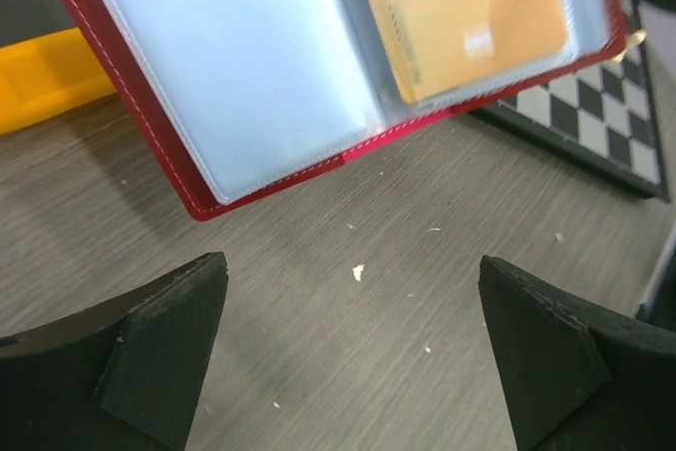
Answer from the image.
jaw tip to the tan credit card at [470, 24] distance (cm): 8.6
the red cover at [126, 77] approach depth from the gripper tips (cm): 3.0
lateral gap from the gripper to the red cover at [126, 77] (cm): left by 6.6
